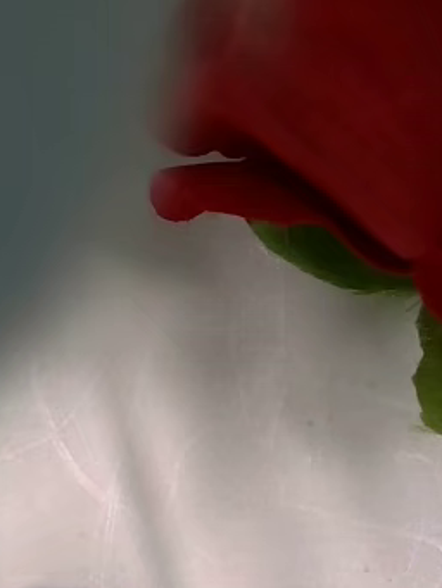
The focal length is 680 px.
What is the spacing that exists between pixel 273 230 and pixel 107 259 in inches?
1.00

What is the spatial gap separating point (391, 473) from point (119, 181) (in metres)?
0.06

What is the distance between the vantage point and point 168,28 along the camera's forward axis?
10.3 cm

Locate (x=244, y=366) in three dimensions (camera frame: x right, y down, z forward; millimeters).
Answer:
(3, 11, 105)

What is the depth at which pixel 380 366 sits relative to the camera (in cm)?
10.6

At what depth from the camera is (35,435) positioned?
10.3 centimetres

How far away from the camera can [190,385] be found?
0.10m

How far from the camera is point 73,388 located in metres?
0.10

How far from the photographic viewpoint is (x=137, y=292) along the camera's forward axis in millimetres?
103

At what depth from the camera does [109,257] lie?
4.05 inches

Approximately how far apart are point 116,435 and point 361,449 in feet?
0.12

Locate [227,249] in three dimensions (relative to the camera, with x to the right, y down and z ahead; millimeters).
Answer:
(1, -7, 104)

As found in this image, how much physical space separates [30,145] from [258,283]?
1.61 inches

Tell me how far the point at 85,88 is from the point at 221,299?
0.04 metres

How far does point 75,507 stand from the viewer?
0.339ft

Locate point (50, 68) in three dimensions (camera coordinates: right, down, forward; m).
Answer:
(-0.026, -0.035, 0.102)

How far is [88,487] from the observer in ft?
0.34

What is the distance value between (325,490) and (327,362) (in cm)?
2.0
